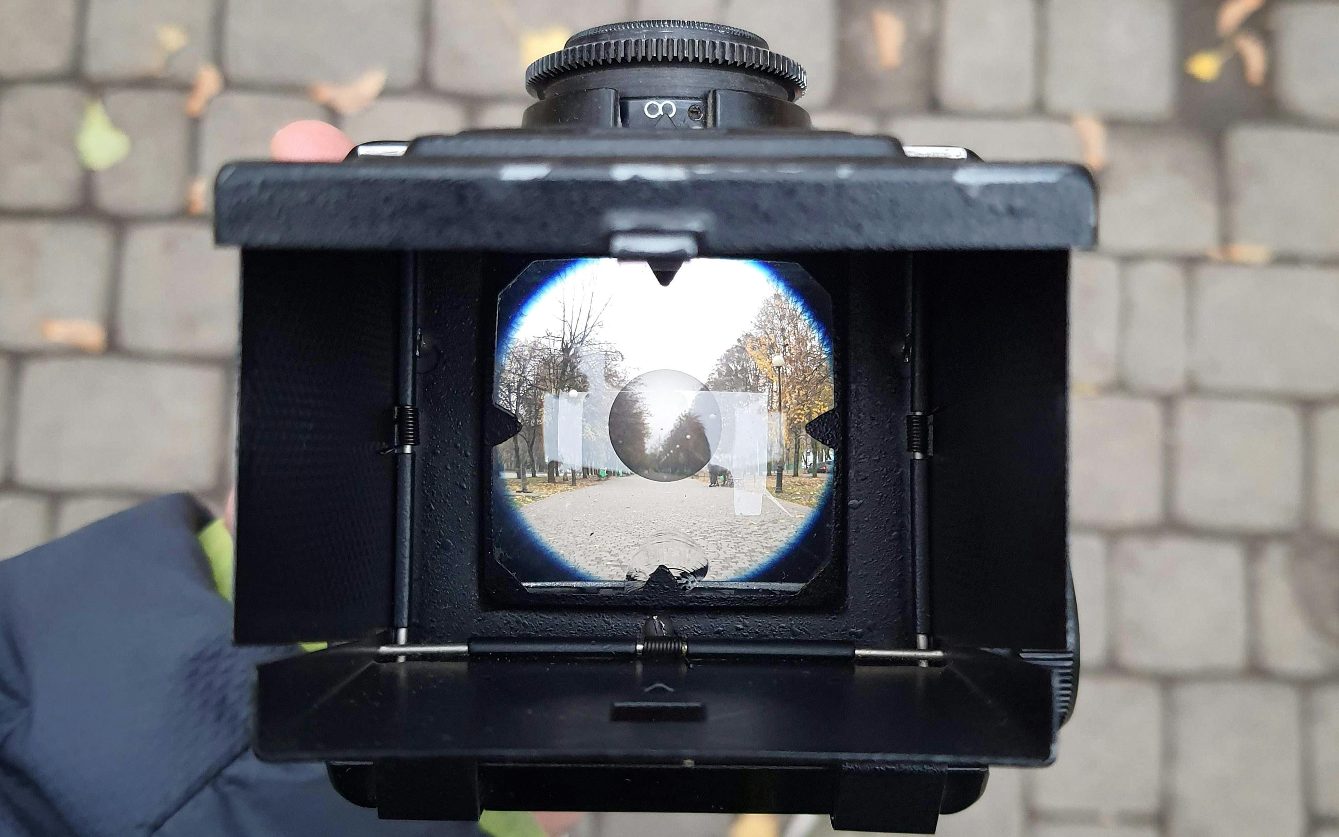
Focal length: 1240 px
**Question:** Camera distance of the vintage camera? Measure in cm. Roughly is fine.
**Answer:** 15 centimeters

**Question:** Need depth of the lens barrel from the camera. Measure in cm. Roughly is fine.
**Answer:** 15 centimeters

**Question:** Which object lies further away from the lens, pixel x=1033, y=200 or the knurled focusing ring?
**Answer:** the knurled focusing ring

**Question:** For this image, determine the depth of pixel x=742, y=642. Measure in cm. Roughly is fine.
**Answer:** 15 centimeters

